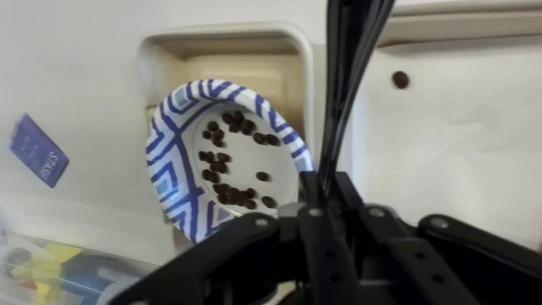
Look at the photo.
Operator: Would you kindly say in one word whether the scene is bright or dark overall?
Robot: Bright
Operator: Please report the distance between the lens and the point at [134, 210]. In inches, please.
Robot: 15.7 inches
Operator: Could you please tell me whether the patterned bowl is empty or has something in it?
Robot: The patterned bowl has some small dark brown pieces in it.
Operator: Check whether the spot at [353, 38] lies at a greater depth than the point at [120, 121]. Yes or no?
Robot: no
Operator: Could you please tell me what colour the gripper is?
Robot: The gripper is black.
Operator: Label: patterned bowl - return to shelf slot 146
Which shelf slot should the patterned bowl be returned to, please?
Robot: The patterned bowl should be returned to shelf slot 146.
